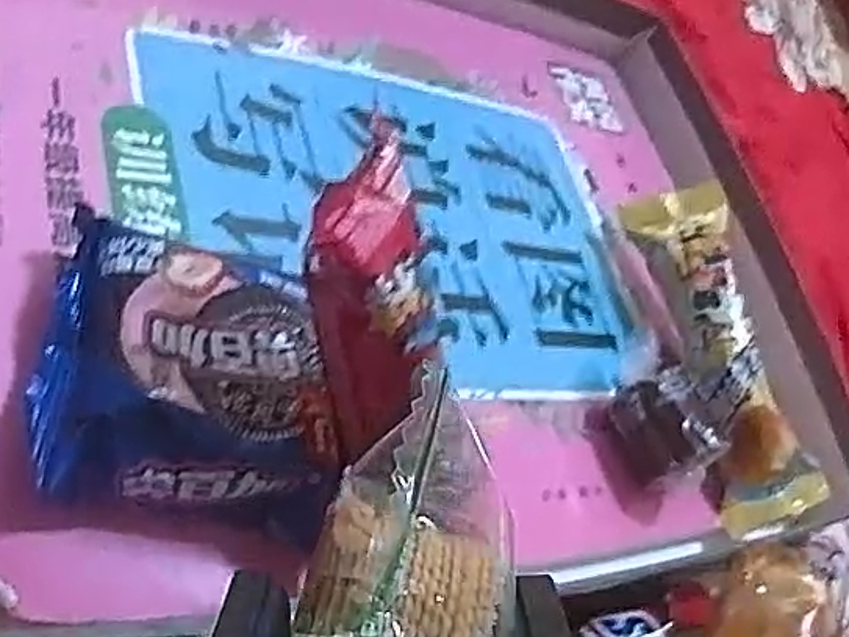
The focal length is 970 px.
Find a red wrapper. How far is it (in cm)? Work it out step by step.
Location: (369, 268)
Endpoints: (306, 296), (418, 279)
Size in pixels = √((418 - 306)² + (296 - 279)²) = 113 px
Actual size ≈ 1.9 cm
Depth = focal length · actual size / size in pixels = 970 · 1.9 / 113 = 16.3 cm
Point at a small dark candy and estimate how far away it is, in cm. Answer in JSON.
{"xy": [659, 432], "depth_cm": 26.8}
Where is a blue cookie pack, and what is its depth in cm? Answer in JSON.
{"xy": [174, 377], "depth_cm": 17.7}
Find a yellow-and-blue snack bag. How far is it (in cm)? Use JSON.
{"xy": [721, 346], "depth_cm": 29.4}
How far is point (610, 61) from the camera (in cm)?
40.2
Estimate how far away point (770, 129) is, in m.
0.481
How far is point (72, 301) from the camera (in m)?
0.184
